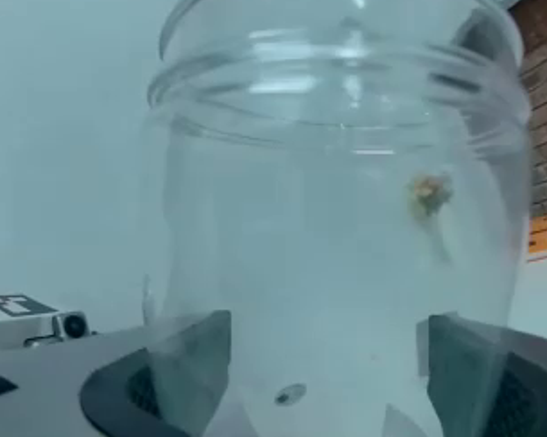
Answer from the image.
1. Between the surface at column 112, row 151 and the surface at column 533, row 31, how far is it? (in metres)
Measured point to point, the surface at column 533, row 31 and the surface at column 112, row 151 are 1.187 m apart.
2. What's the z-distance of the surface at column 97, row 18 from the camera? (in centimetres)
From where the picture was taken, the surface at column 97, row 18 is about 61.8 cm away.
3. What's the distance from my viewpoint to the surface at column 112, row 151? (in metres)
The estimated depth of the surface at column 112, row 151 from the camera is 0.589 m.
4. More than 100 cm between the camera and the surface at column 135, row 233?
Nope.
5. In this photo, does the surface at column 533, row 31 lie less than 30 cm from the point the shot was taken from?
Nope.
